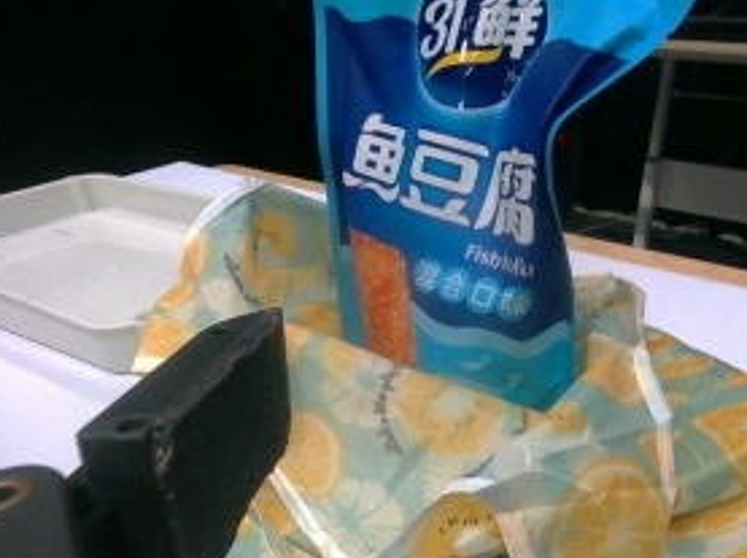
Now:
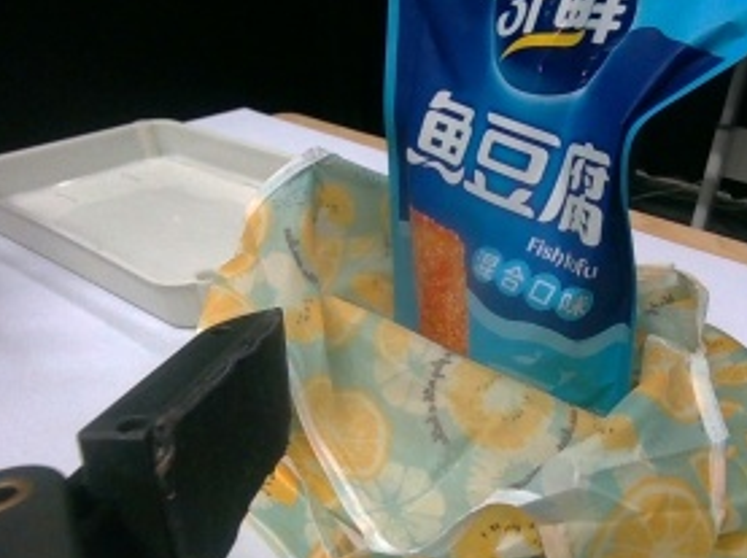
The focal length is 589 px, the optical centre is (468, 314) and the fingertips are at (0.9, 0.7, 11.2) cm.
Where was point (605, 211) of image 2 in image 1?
[535, 209]
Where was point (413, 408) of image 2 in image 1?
[365, 422]
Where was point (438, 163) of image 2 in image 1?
[374, 183]
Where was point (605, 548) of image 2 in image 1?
[563, 532]
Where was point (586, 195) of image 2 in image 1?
[516, 197]
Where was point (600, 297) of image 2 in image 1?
[539, 295]
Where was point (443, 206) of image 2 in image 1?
[382, 224]
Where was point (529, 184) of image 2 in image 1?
[463, 194]
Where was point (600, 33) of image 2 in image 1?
[516, 49]
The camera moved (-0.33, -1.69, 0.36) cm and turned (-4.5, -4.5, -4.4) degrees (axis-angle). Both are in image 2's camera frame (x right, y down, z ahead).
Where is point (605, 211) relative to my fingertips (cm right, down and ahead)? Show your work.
Same point in image 1: (535, 209)
Lens distortion: small
Without the rotation = (535, 209) rotated by (4.5, 4.5, 4.4) degrees = (594, 166)
Parallax in y = 166 - 211 = -45 px
Pixels from centre = 166 - 314 = -148 px
Depth = (focal length * move down - pixels from centre * move ahead) / parallax = (589 * (-1.69) - (-148) * 0.36) / (-45) = (-995.41 - (-53.28)) / (-45) = -942.13 / (-45) = 20.9 cm
Right of the camera = (x - centre x) * depth / focal length = (605 - 468) * 20.9 / 589 = 4.9 cm
Down from the camera = (y - centre y) * depth / focal length = (211 - 314) * 20.9 / 589 = -3.7 cm
Offset = (right, down, depth) - fingertips = (4.9, -3.7, 20.9) - (0.9, 0.7, 11.2) = (4.0, -4.4, 9.7) cm
Between the fingers? no
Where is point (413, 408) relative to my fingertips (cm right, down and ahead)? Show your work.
Same point in image 1: (365, 422)
Lens distortion: small
Without the rotation = (365, 422) rotated by (4.5, 4.5, 4.4) degrees = (407, 368)
Parallax in y = 368 - 408 = -40 px
Pixels from centre = 368 - 314 = 54 px
Depth = (focal length * move down - pixels from centre * move ahead) / parallax = (589 * (-1.69) - 54 * 0.36) / (-40) = (-995.41 - 19.44) / (-40) = -1014.85 / (-40) = 25.4 cm
Right of the camera = (x - centre x) * depth / focal length = (413 - 468) * 25.4 / 589 = -2.4 cm
Down from the camera = (y - centre y) * depth / focal length = (408 - 314) * 25.4 / 589 = 4.1 cm
Offset = (right, down, depth) - fingertips = (-2.4, 4.1, 25.4) - (0.9, 0.7, 11.2) = (-3.3, 3.4, 14.2) cm
Between the fingers? no
